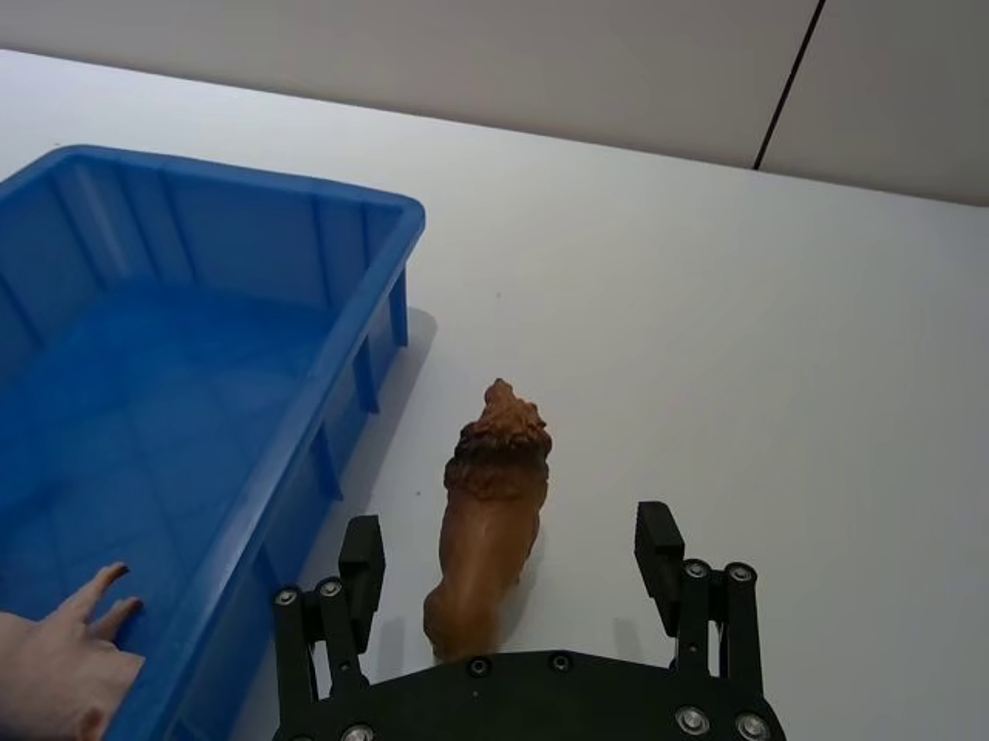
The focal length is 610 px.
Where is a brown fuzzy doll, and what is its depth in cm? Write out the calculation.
Location: (490, 517)
Opposite edges: (444, 516), (537, 531)
Size in the image = sqrt((537 - 444)^2 + (531 - 516)^2) = 94 px
Actual size ≈ 3.0 cm
Depth = focal length * actual size / size in the image = 610 * 3.0 / 94 = 19.5 cm
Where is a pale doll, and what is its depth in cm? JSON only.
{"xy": [54, 658], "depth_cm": 16.5}
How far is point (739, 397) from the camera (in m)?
0.311
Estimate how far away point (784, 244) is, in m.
0.411
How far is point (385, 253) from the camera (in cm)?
24.7
